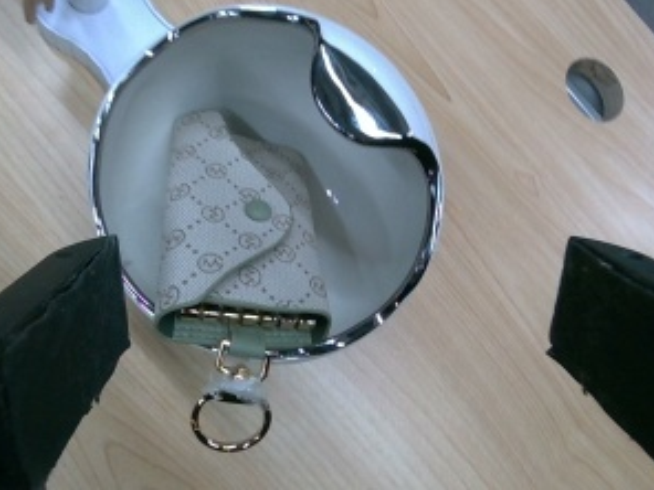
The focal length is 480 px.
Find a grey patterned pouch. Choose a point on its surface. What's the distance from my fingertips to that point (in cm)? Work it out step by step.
Where the fingertips would meet: at (335, 252), depth ≈ 11.2 cm
Grey patterned pouch: at (241, 283), depth ≈ 16.6 cm
Ahead = object depth - fingertip depth = 16.6 - 11.2 = 5.4 cm
Right of the fingertips ≈ -2.8 cm
Down from the fingertips ≈ 1.4 cm
Straight-line distance = √(ahead² + right² + down²) = √(5.4² + (-2.8)² + 1.4²) = 6.2 cm
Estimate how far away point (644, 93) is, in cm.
35.0
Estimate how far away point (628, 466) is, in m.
0.28
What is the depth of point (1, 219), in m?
0.23
